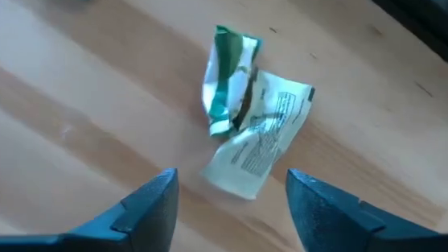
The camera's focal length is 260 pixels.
Prompt: How long is the stray sachet at (234, 51), measured along its longest visible side? Use centimeters. Leave out the unit.
Response: 4.4

Prompt: Tell me the width of the stray sachet at (234, 51) in the real world. Use centimeters. Leave out the unit.
Response: 1.9

Prompt: For this image, determine the depth of the stray sachet at (234, 51). Use centimeters. Leave out the unit.
Response: 11.0

